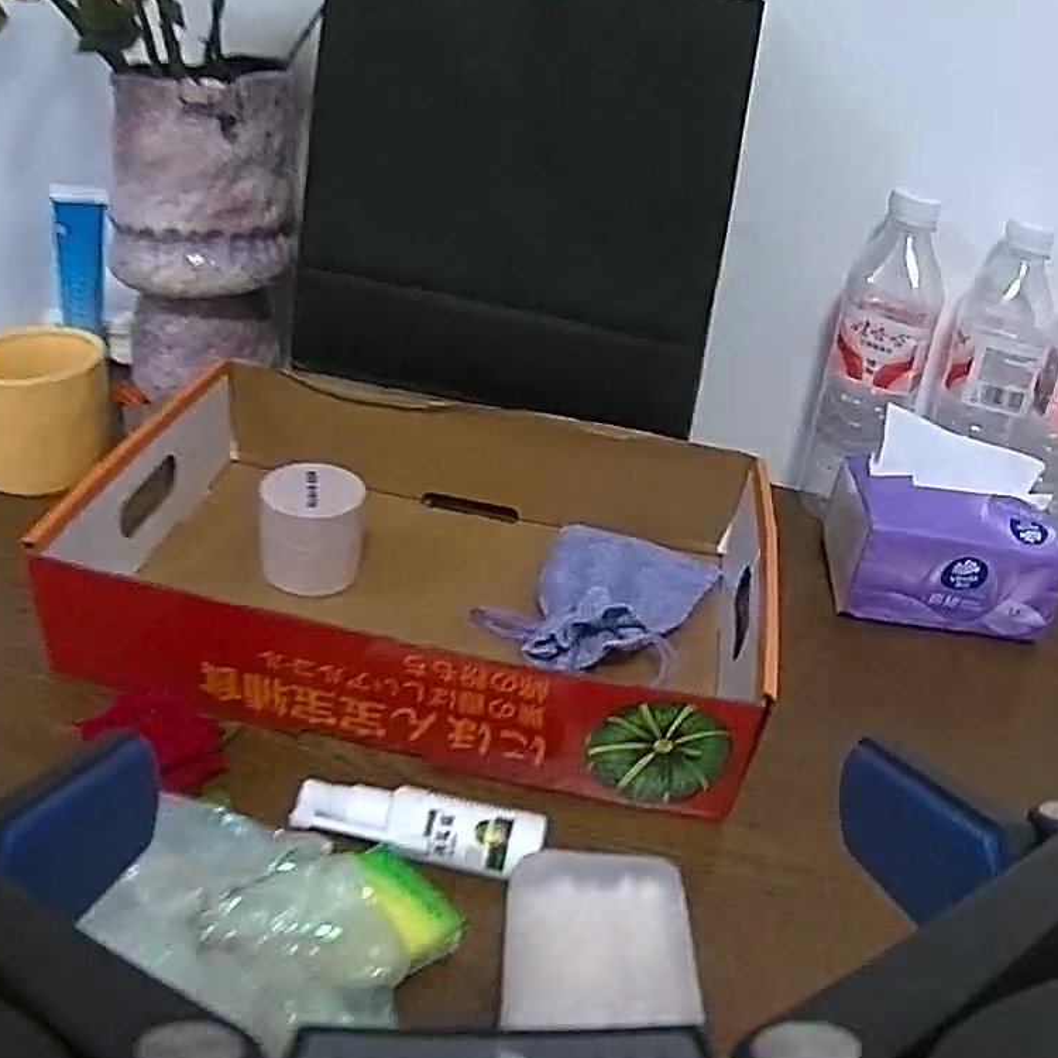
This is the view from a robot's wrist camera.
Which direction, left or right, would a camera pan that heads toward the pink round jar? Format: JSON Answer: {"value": "left"}
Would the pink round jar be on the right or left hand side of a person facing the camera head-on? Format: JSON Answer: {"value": "right"}
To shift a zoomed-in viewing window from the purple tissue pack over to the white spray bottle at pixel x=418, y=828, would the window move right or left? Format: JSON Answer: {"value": "left"}
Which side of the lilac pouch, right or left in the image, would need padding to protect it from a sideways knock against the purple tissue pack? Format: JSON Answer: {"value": "right"}
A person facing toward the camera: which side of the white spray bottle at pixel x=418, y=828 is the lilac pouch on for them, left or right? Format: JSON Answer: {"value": "left"}
